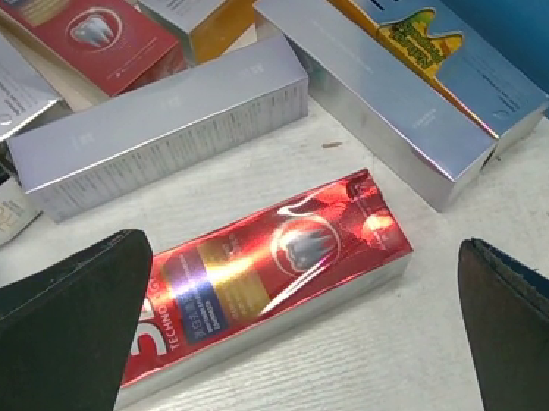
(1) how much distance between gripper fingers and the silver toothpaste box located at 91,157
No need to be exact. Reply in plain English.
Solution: That's about 20 centimetres.
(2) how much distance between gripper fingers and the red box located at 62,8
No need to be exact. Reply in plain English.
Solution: That's about 29 centimetres.
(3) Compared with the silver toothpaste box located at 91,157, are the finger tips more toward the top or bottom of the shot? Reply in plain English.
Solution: The finger tips are closer to the bottom edge than the silver toothpaste box located at 91,157.
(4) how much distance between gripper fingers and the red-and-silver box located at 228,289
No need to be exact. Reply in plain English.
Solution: That's about 15 centimetres.
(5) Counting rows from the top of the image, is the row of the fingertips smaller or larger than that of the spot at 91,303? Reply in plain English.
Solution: The row number is smaller for the fingertips.
